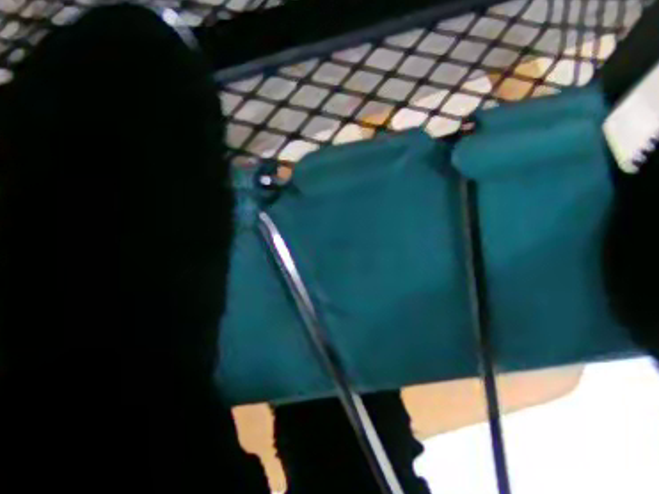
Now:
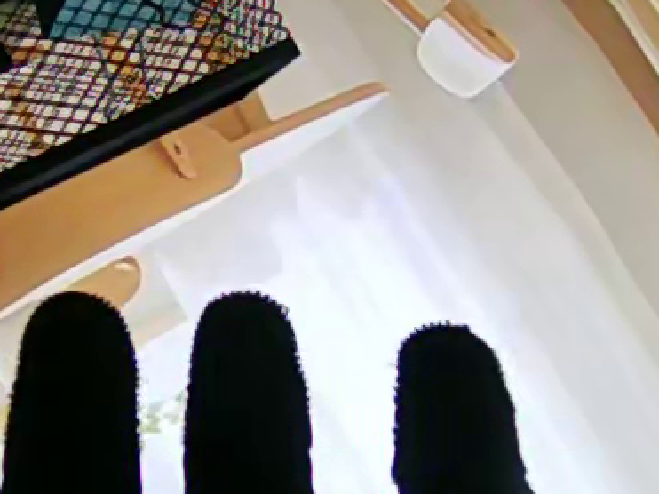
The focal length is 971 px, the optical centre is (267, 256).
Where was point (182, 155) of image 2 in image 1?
hidden
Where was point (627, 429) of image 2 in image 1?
out of view
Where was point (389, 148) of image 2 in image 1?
out of view
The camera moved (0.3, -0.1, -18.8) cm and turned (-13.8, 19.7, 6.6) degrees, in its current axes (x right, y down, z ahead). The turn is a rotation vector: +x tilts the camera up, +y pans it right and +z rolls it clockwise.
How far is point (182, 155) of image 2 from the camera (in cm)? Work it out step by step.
In image 1: hidden, so can't triangulate
Estimated depth ≈ 49.6 cm
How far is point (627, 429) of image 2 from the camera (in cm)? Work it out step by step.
In image 1: out of view, so can't triangulate
Estimated depth ≈ 50.3 cm
